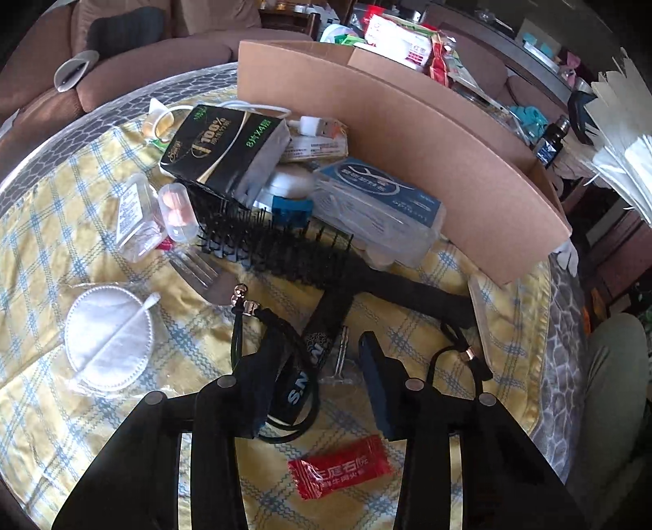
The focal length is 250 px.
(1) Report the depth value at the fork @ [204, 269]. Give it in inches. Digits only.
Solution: 5.3
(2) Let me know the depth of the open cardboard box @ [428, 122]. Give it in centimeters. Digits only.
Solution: 14.6
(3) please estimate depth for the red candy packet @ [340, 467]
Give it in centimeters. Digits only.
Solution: 9.3
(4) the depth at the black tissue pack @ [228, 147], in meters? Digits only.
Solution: 0.117
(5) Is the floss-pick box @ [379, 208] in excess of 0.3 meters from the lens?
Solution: no
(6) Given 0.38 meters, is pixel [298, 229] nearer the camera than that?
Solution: yes
